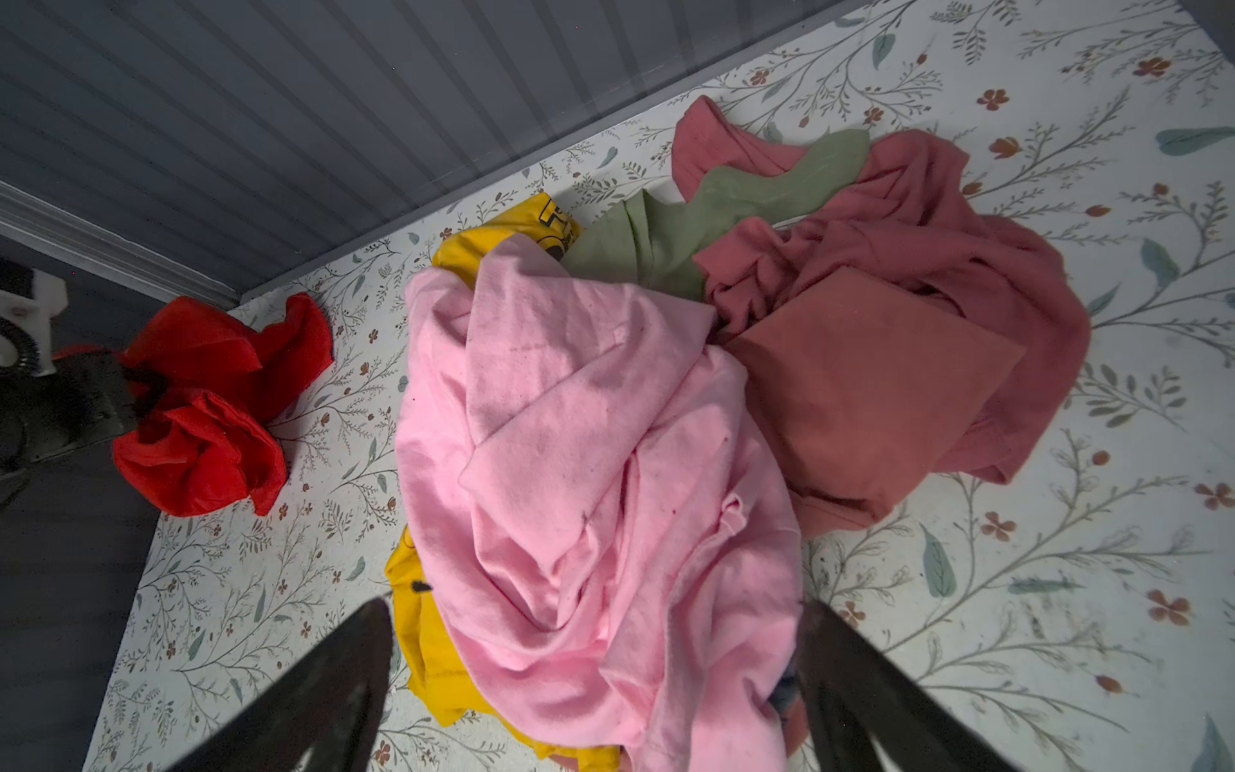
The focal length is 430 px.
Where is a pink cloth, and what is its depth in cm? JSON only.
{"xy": [602, 523], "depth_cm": 21.3}
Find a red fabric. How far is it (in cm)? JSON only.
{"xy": [199, 457], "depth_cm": 46.8}
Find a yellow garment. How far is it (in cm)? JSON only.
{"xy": [439, 682], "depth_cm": 29.2}
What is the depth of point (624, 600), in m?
0.198
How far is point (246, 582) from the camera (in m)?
0.485
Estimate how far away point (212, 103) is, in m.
0.466
